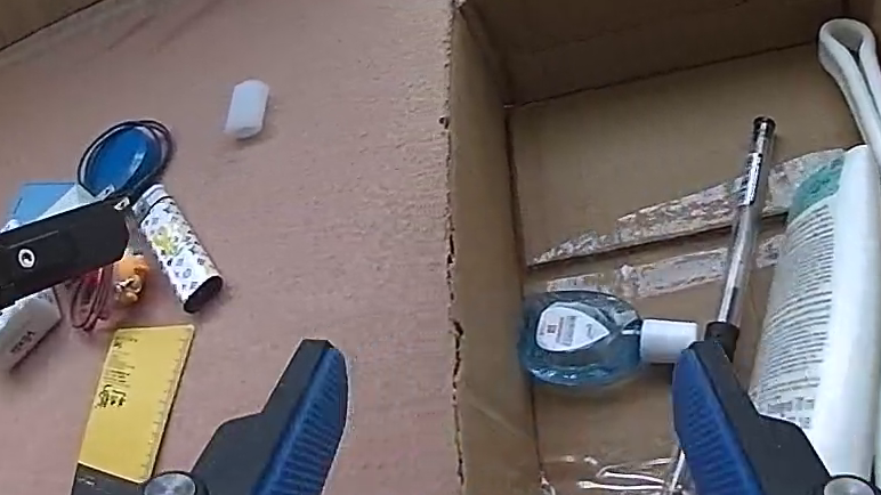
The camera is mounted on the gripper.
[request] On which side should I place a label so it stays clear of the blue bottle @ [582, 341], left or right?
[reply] Left.
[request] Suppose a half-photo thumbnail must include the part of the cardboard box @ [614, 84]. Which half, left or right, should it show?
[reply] Right.
